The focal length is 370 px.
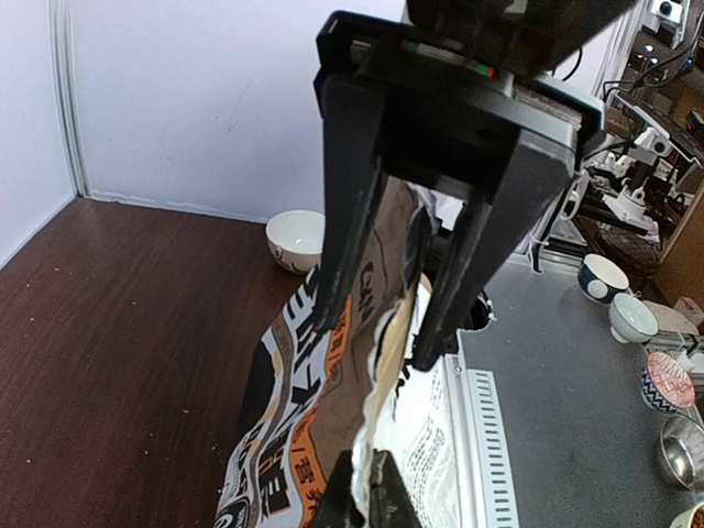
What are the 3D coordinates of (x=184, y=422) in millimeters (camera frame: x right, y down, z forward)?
(-194, 161, 352)

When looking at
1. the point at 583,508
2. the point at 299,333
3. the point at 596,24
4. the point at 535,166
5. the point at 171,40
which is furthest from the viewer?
the point at 171,40

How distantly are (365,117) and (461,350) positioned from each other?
45.5 centimetres

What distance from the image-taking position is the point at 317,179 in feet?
2.201

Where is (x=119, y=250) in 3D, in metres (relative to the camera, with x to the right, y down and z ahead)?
(-0.411, -0.043, 0.536)

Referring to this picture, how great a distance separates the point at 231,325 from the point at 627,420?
600 millimetres

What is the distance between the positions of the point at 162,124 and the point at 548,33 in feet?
2.414

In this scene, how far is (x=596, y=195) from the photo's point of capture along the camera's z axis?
1.075 meters

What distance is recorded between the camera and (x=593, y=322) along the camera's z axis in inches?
23.67

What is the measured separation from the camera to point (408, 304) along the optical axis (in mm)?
116

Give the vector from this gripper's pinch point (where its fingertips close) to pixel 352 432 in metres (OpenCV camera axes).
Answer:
(-0.004, -0.004, 0.015)

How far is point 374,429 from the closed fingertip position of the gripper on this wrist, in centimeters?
1.3

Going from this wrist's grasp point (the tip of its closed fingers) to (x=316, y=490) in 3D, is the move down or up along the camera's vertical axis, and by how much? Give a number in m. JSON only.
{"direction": "down", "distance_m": 0.025}

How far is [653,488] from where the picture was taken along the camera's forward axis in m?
0.345

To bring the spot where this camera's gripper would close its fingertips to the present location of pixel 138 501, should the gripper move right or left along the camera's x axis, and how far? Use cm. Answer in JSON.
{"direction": "left", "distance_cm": 22.1}

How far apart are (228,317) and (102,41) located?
59.6cm

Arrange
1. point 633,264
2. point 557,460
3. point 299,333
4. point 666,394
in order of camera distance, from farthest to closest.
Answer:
point 633,264 > point 666,394 > point 557,460 > point 299,333

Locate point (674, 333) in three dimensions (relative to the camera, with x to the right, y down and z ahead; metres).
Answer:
(0.660, 0.123, 0.582)

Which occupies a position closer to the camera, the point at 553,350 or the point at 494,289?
the point at 553,350

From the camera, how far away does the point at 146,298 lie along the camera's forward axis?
0.474 metres

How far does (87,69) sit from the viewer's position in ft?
1.712

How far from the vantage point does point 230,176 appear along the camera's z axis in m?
0.670

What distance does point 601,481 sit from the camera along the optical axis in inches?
14.10

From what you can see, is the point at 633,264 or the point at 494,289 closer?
the point at 494,289

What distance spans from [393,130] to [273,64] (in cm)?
54.9

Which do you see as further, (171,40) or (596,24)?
(171,40)

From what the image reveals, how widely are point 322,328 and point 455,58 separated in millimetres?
93
